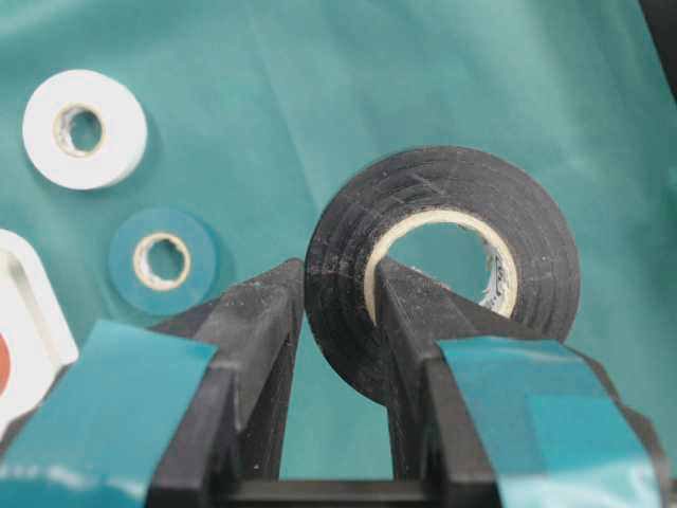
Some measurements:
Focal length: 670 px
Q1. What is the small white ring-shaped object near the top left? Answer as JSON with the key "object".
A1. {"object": "roll of tape"}

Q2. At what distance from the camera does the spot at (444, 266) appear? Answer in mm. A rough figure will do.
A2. 456mm

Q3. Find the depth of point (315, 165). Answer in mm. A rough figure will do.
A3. 456mm

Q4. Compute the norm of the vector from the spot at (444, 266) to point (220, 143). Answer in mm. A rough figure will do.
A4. 174mm

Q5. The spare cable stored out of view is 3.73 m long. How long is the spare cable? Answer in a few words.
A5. 3.73 m long

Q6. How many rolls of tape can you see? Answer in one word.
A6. Three

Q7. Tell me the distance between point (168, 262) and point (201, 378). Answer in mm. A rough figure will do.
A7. 388mm

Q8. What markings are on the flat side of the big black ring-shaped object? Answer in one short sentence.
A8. It has fine circular lines running around it.

